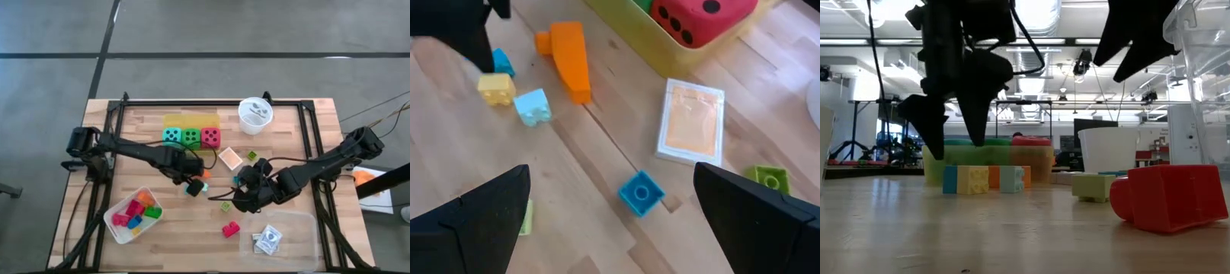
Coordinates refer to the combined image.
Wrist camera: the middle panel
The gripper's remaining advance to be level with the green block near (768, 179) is 11.5 centimetres.
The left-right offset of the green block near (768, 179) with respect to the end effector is 16.0 centimetres right.
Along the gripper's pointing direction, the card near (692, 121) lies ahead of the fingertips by 15.6 centimetres.
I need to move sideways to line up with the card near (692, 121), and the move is 9.3 centimetres right.
